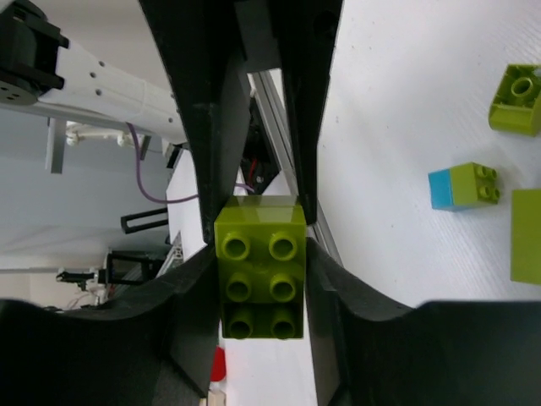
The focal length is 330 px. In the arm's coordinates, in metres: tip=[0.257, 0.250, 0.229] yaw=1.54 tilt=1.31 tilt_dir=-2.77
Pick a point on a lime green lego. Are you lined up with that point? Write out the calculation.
Lime green lego: pixel (259, 230)
Spot straight below the gripper: (493, 258)
Offset right in the image: about 0.029 m, after correcting for the viewing angle (in raw pixels, the point is left of the landing spot)
Offset up in the image: about 0.001 m
Image right, in the arm's axes = (cos(yaw), sin(yaw)) = (cos(1.54), sin(1.54)) = (0.031, 1.000)
Image up, in the arm's axes = (-sin(yaw), cos(yaw)) = (-1.000, 0.031)
Move = offset right * image right + offset up * image up = 0.029 * (0.031, 1.000) + 0.001 * (-1.000, 0.031) = (0.000, 0.029) m
New position = tip + move = (0.257, 0.250) + (0.000, 0.029) = (0.257, 0.279) m
Distance to move = sqrt(0.000^2 + 0.029^2) = 0.029 m
Lined up (within 0.02 m)? 0.029 >= 0.02, so no
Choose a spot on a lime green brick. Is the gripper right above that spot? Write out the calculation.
Lime green brick: pixel (474, 188)
Spot straight below the gripper: (493, 258)
Offset right in the image: about 0.007 m, after correcting for the viewing angle (in raw pixels, the point is left of the landing spot)
Offset up in the image: about 0.052 m
Image right, in the arm's axes = (cos(yaw), sin(yaw)) = (cos(1.54), sin(1.54)) = (0.031, 1.000)
Image up, in the arm's axes = (-sin(yaw), cos(yaw)) = (-1.000, 0.031)
Move = offset right * image right + offset up * image up = 0.007 * (0.031, 1.000) + 0.052 * (-1.000, 0.031) = (-0.052, 0.009) m
New position = tip + move = (0.257, 0.250) + (-0.052, 0.009) = (0.205, 0.259) m
Distance to move = sqrt((-0.052)^2 + 0.009^2) = 0.053 m
Lined up (within 0.02 m)? 0.053 >= 0.02, so no
